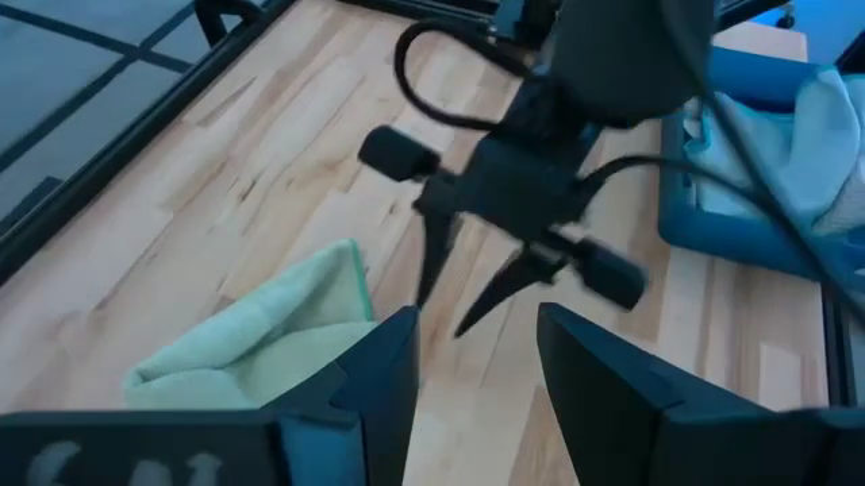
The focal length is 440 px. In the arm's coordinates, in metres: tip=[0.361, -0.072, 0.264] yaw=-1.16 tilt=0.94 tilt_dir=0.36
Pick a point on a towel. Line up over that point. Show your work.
Towel: pixel (248, 355)
Where the gripper would land: (430, 468)
Offset right in the image ~ -0.149 m
Offset up in the image ~ 0.079 m
Image right, in the arm's axes = (cos(yaw), sin(yaw)) = (cos(-1.16), sin(-1.16)) = (0.399, -0.917)
Image up, in the arm's axes = (-sin(yaw), cos(yaw)) = (0.917, 0.399)
Move = offset right * image right + offset up * image up = -0.149 * (0.399, -0.917) + 0.079 * (0.917, 0.399) = (0.013, 0.168) m
Target = tip + move = (0.361, -0.072) + (0.013, 0.168) = (0.374, 0.096) m
Length of the move = sqrt(0.013**2 + 0.168**2) = 0.169 m
Lined up before moving (within 0.02 m)? 0.169 >= 0.02, so no
